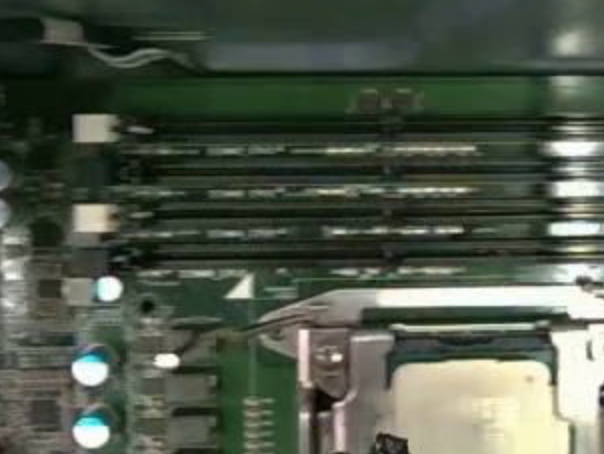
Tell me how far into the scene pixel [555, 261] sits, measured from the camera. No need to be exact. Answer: 201mm
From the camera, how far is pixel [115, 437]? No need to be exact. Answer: 203mm
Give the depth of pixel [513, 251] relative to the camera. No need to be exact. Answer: 201mm
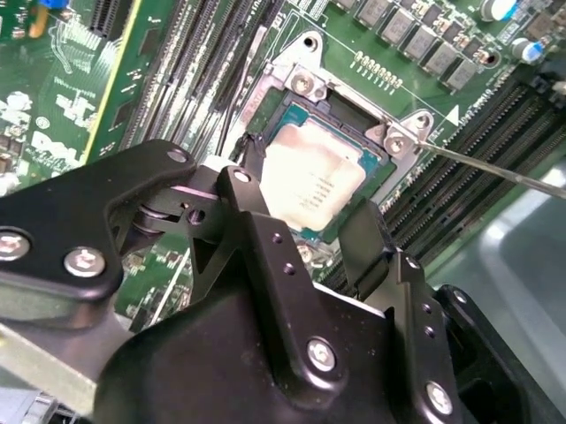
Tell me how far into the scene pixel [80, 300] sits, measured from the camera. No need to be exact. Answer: 58mm
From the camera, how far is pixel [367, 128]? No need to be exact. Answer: 147mm
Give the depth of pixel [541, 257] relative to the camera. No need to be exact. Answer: 144mm
